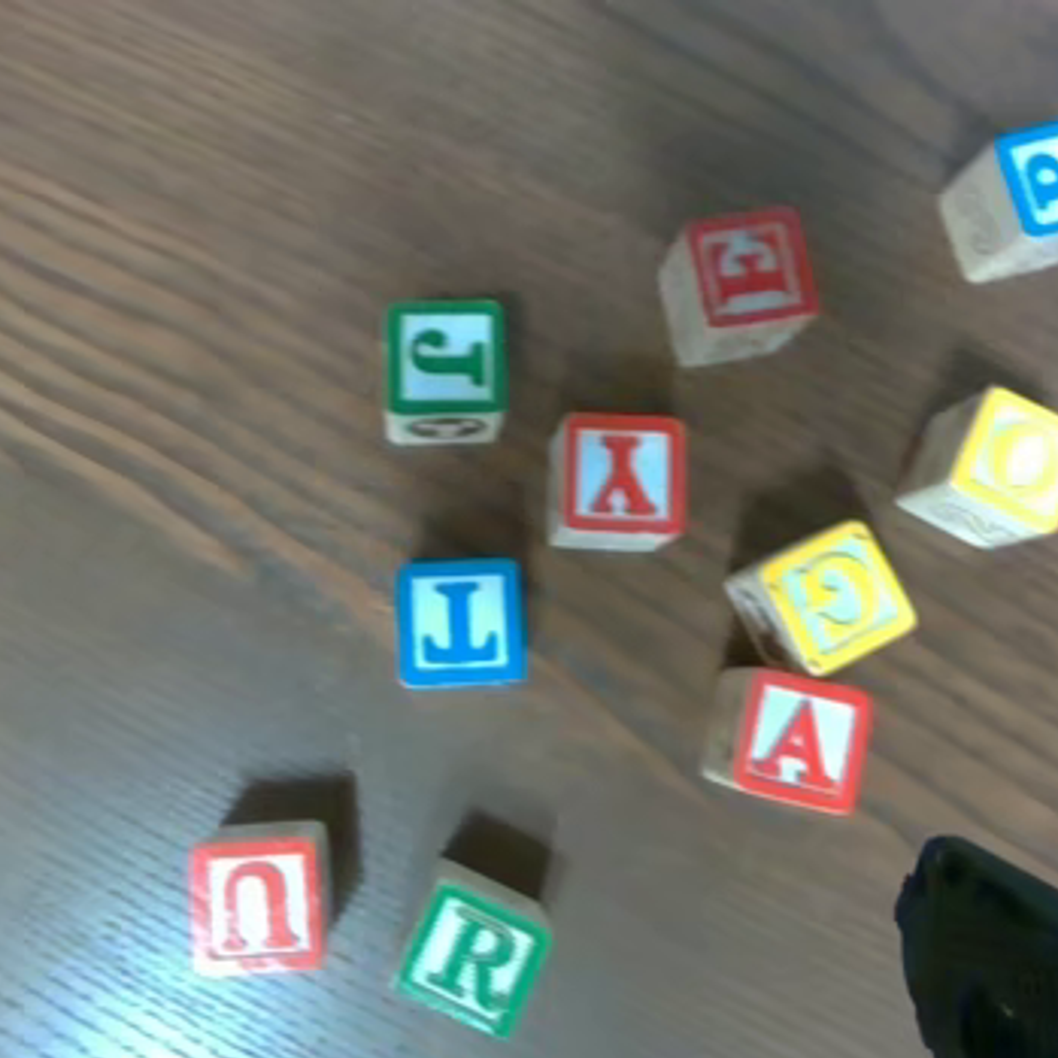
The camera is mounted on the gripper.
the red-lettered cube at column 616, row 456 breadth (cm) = 3.3
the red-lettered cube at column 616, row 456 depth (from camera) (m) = 0.246
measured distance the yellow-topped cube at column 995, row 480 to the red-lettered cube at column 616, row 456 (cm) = 9.5
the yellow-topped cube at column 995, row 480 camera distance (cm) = 24.5
